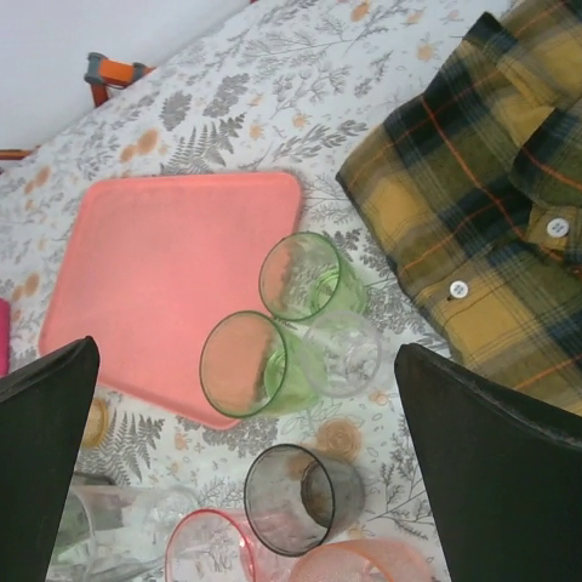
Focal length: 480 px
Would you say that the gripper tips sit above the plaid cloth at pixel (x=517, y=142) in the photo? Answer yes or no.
no
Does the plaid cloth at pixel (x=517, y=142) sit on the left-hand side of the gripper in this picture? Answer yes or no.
no
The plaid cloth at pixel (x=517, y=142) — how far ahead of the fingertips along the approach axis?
approximately 21.9cm
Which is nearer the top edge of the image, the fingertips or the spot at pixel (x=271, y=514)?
the fingertips
